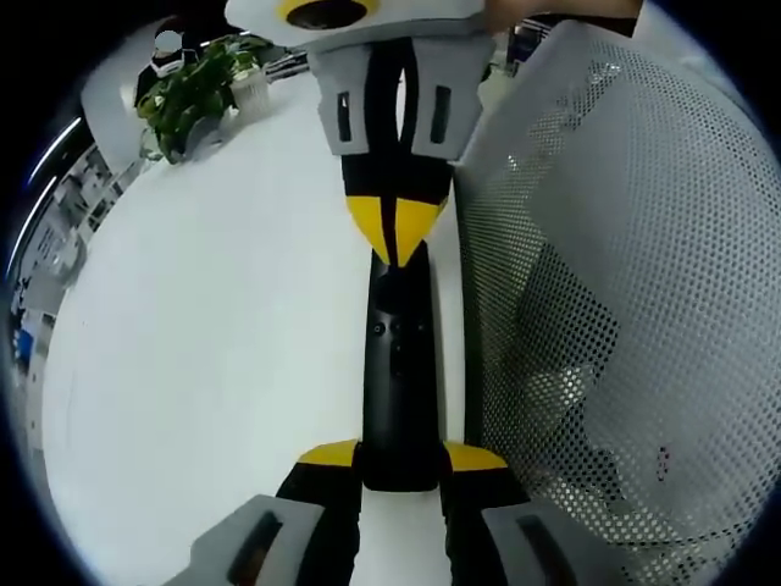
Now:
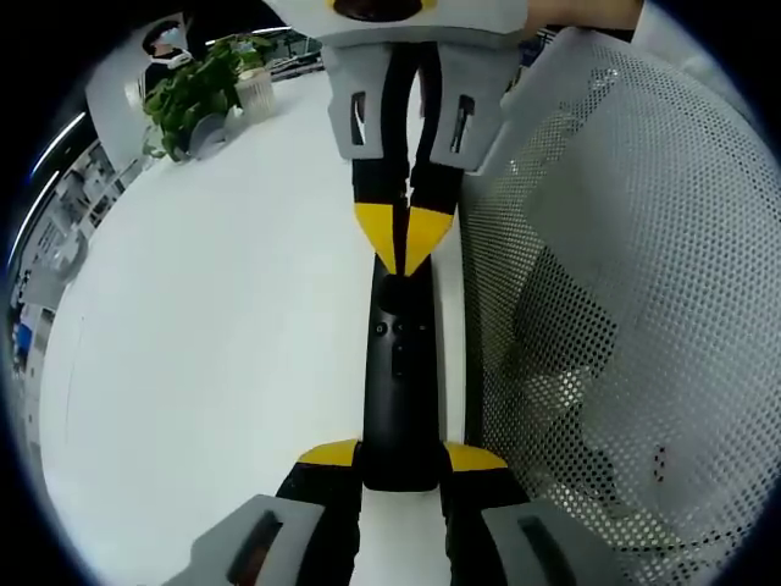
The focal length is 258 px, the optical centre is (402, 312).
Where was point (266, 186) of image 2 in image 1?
[262, 186]
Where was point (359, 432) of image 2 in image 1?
[358, 432]
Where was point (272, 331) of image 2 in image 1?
[270, 332]
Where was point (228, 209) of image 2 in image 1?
[225, 210]
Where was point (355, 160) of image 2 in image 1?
[344, 156]
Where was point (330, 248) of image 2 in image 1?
[326, 247]
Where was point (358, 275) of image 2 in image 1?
[355, 274]
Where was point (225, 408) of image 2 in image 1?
[224, 410]
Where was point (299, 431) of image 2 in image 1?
[298, 432]
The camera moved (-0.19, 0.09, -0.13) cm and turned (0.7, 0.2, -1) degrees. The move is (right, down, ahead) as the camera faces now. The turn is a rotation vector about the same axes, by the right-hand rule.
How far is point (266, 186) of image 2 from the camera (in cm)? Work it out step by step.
In image 1: (262, 186)
Lens distortion: too large to triangulate
Estimated depth ≈ 23.6 cm
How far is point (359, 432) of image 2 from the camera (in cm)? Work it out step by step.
In image 1: (358, 432)
Lens distortion: too large to triangulate
Estimated depth ≈ 12.6 cm
